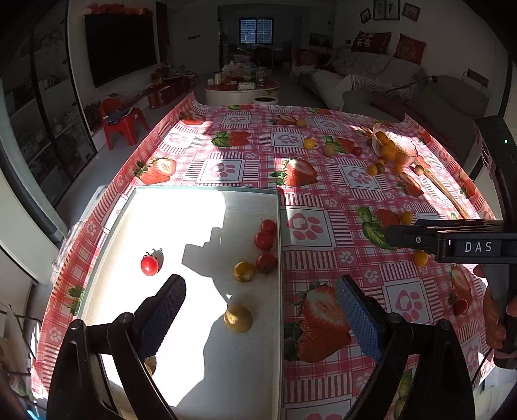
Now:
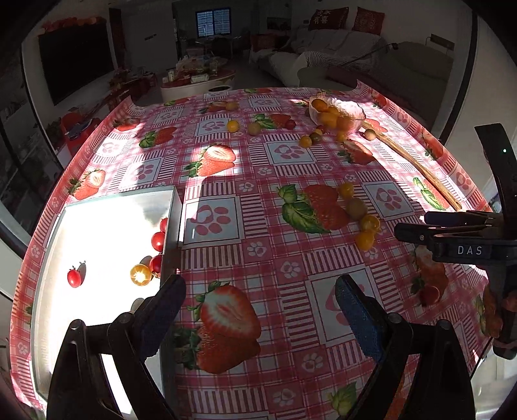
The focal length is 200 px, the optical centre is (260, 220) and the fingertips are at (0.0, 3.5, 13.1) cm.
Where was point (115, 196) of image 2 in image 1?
[205, 189]
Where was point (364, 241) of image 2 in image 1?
[420, 259]
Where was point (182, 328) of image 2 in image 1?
[285, 322]
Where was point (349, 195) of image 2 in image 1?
[408, 222]
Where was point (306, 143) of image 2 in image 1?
[373, 172]
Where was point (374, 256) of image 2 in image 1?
[425, 272]
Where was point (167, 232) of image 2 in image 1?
[279, 233]
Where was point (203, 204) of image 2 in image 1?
[297, 212]
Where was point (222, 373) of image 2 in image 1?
[319, 362]
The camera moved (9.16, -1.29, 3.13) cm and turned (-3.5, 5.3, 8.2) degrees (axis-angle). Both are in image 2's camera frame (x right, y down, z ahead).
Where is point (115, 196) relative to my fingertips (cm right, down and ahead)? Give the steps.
Same point in image 1: (205, 189)
Lens distortion: too large to triangulate
Depth by eye ≈ 20.8 cm
Right of the camera ≈ -18.8 cm
Down from the camera ≈ -3.1 cm
Offset = (right, down, depth) - fingertips = (-18.8, -3.1, 20.8) - (0.0, 3.5, 13.1) = (-18.8, -6.6, 7.7) cm
If I closed now, would that point be between the fingertips? no
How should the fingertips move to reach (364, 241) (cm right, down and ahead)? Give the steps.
Same point in image 1: (420, 259)
Lens distortion: too large to triangulate
Depth by eye ≈ 19.1 cm
Right of the camera ≈ 11.0 cm
Down from the camera ≈ 2.1 cm
Offset = (right, down, depth) - fingertips = (11.0, 2.1, 19.1) - (0.0, 3.5, 13.1) = (11.0, -1.4, 6.0) cm
If I closed now, would that point be between the fingertips? no
